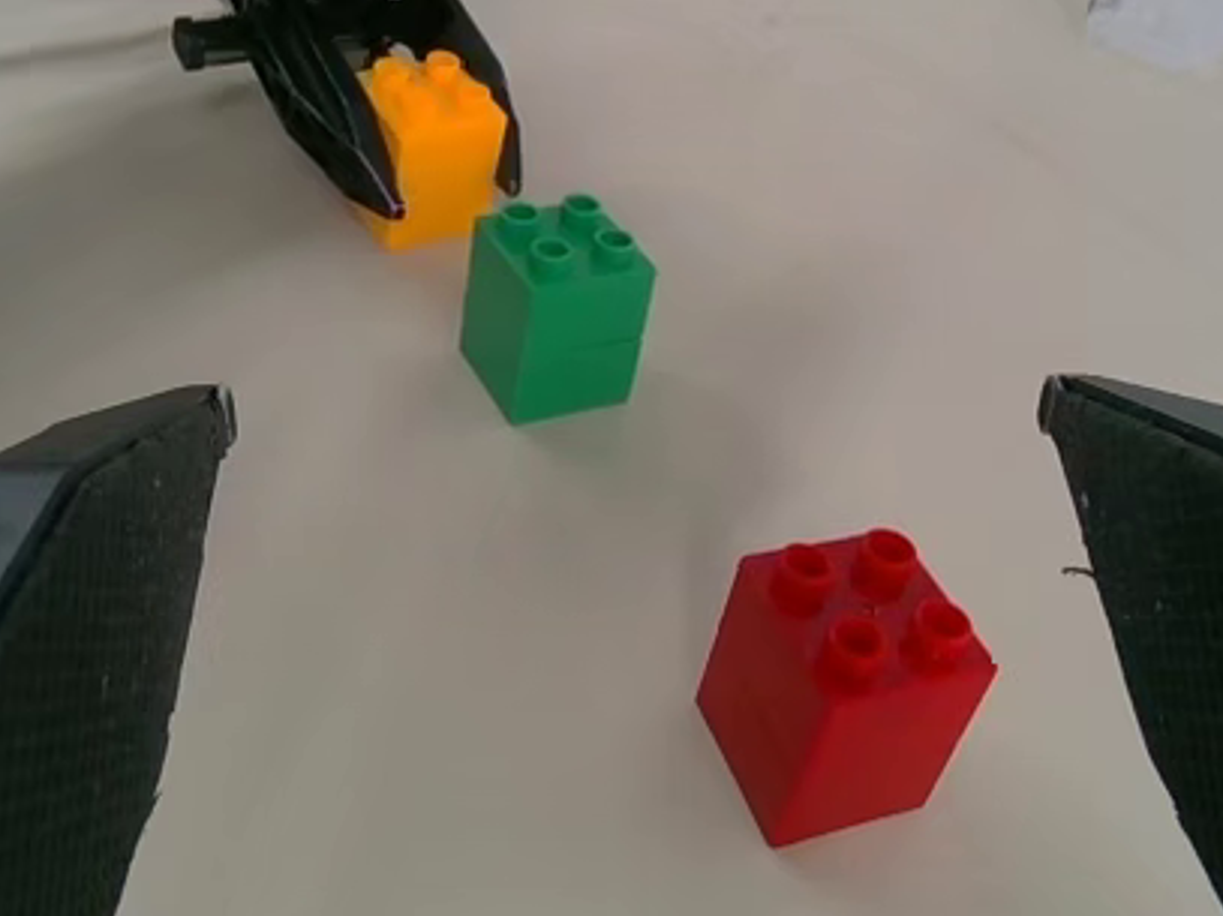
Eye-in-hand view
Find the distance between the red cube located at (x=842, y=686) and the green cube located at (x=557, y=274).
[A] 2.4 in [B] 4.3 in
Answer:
[B]
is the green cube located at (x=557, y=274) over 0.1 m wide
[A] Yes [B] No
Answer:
[B]
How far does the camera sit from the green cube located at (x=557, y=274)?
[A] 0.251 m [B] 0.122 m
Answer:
[A]
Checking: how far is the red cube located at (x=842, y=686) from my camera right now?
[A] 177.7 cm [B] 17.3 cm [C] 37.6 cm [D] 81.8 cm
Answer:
[B]
